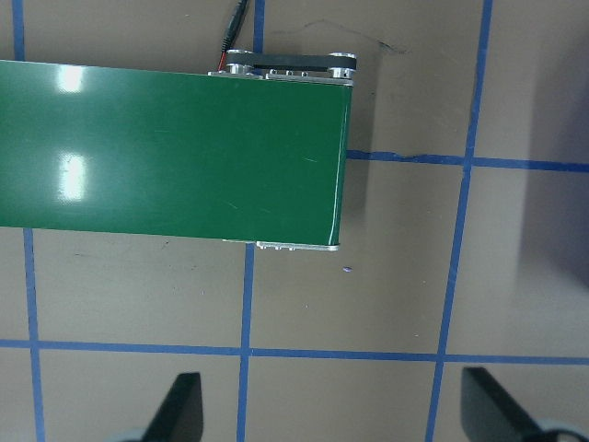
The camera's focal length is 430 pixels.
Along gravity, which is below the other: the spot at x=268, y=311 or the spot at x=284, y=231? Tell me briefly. The one that's lower is the spot at x=268, y=311.
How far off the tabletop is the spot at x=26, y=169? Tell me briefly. Measured up from the tabletop, the spot at x=26, y=169 is at 0.070 m.
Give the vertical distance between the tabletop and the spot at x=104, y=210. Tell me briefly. The spot at x=104, y=210 is 0.072 m above the tabletop.
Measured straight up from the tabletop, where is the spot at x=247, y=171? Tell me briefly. Measured up from the tabletop, the spot at x=247, y=171 is at 0.071 m.
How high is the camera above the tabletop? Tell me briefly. The lens's height over the tabletop is 0.470 m.
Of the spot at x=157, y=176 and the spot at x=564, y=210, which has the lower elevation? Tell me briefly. The one that's lower is the spot at x=564, y=210.
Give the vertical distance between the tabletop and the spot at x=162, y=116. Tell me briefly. Relative to the tabletop, the height of the spot at x=162, y=116 is 0.069 m.
